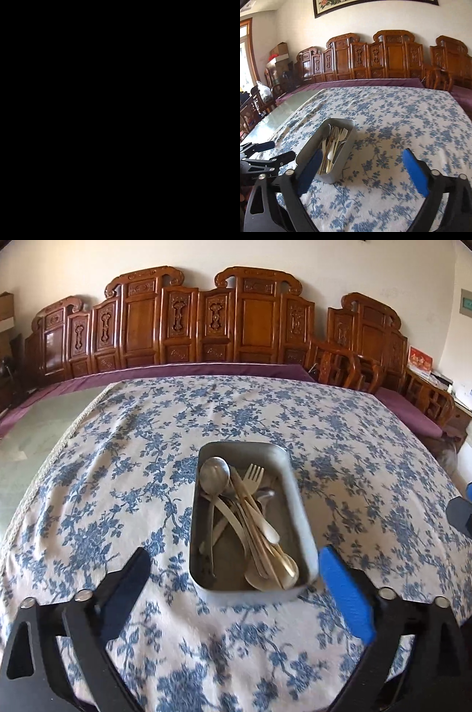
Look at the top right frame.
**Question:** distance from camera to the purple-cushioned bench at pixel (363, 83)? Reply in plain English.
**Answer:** Estimated at 47.4 inches.

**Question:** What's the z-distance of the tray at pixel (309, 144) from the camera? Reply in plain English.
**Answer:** Around 12.4 inches.

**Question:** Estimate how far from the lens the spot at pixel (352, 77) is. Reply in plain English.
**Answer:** Looks like 56.4 inches.

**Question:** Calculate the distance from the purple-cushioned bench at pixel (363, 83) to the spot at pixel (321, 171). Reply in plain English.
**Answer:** 43.1 inches

